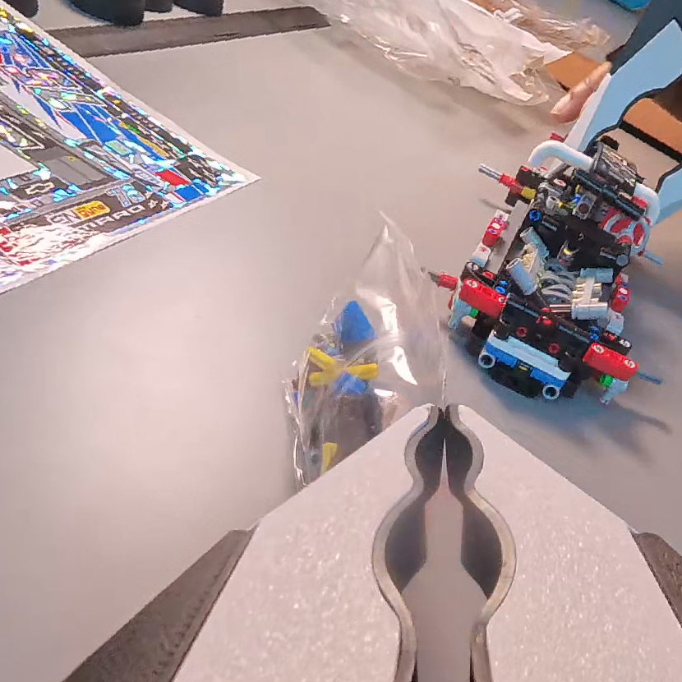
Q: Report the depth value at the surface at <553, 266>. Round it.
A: 33 centimetres
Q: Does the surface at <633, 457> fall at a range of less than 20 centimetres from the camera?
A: no
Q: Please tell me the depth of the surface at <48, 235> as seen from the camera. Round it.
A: 29 centimetres
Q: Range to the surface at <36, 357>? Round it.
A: 24 centimetres
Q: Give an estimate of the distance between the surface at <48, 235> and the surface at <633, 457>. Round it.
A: 26 centimetres
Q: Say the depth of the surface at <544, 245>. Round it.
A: 33 centimetres
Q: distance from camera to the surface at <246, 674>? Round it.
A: 7 centimetres
